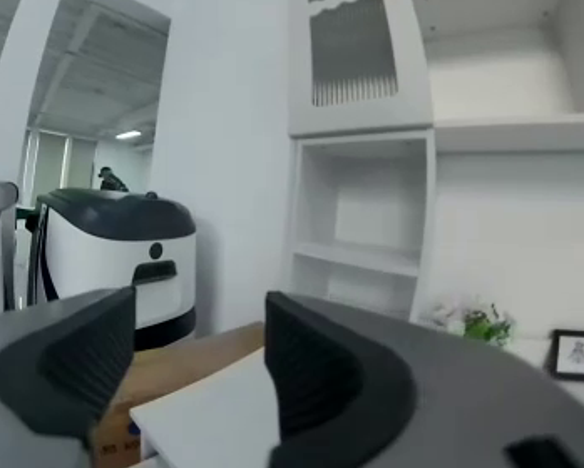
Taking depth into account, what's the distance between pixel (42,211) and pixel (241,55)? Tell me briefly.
I get 40.8 in.
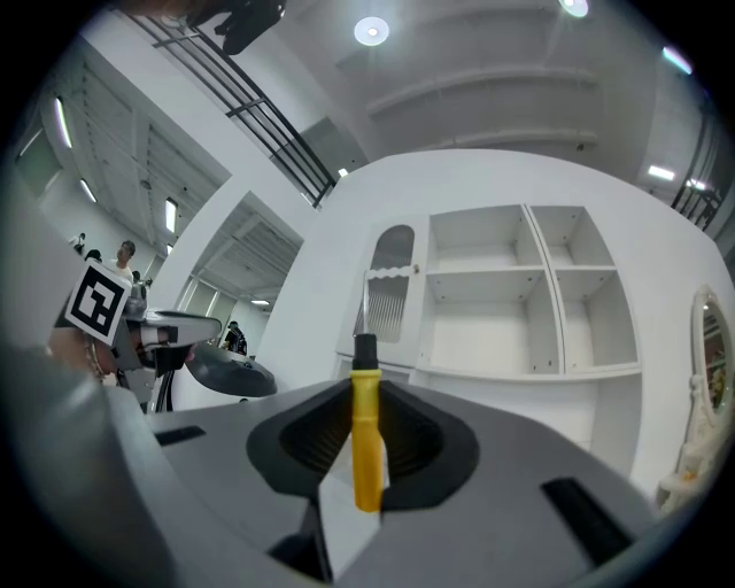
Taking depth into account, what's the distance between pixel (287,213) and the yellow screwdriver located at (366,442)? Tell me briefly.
I get 79.4 in.
